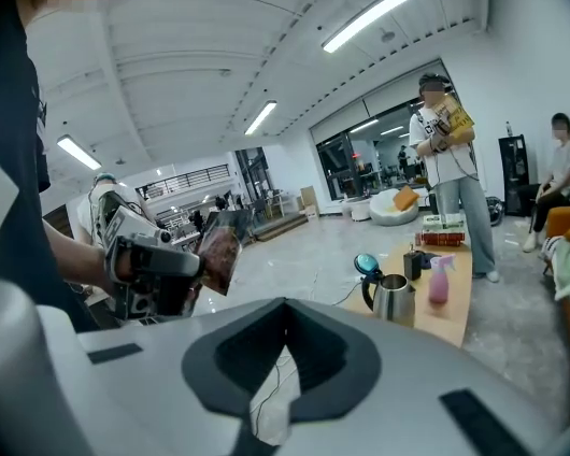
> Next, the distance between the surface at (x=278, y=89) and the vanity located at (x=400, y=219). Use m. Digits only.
Not in view.
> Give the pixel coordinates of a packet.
(x=219, y=251)
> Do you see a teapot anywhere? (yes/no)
Yes.
